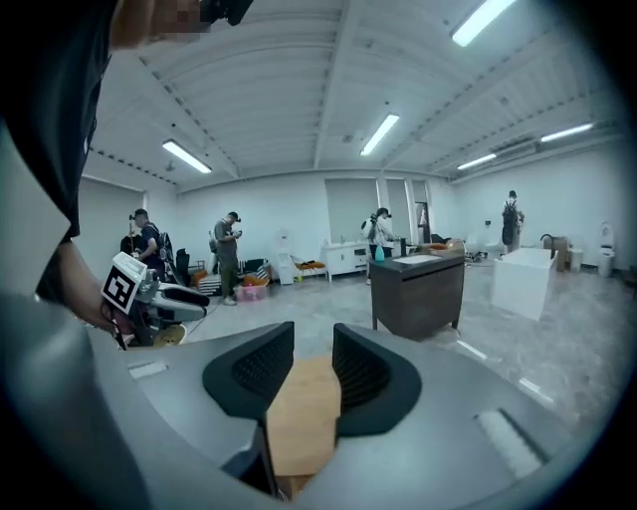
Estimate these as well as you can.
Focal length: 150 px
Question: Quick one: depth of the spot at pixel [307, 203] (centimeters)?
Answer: 357 cm

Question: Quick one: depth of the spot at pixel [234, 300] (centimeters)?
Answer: 250 cm

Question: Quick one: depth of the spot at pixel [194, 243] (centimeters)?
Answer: 325 cm

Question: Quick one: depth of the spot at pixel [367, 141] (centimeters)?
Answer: 218 cm

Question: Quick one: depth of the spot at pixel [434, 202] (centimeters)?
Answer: 380 cm

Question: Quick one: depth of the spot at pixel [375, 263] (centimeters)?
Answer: 125 cm

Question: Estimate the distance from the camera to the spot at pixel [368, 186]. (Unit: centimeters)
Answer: 380 cm

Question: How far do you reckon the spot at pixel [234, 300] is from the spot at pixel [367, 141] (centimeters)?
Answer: 367 cm

